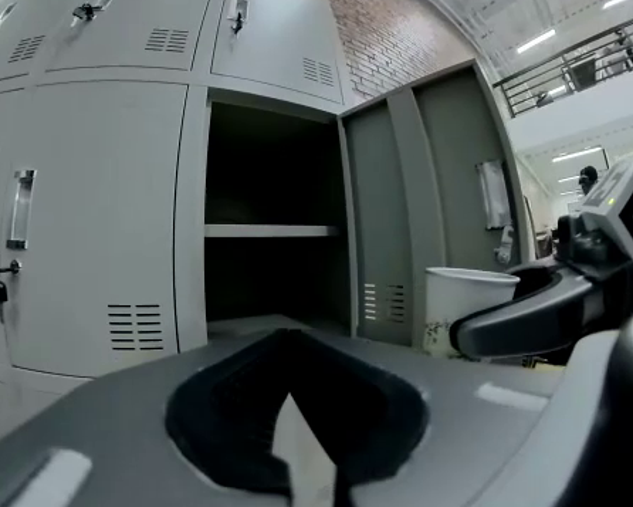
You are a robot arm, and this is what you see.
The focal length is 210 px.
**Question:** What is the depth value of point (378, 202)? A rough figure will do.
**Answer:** About 35 centimetres from the camera.

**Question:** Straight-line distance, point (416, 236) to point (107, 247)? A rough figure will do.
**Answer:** Straight line: 41 centimetres.

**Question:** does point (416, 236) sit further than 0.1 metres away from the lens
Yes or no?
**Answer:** yes

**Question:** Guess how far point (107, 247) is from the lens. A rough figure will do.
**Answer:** Estimated at 18 centimetres.

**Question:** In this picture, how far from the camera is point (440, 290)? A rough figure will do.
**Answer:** Roughly 15 centimetres from the viewpoint.

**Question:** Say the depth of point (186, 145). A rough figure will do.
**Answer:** Depth: 23 centimetres.

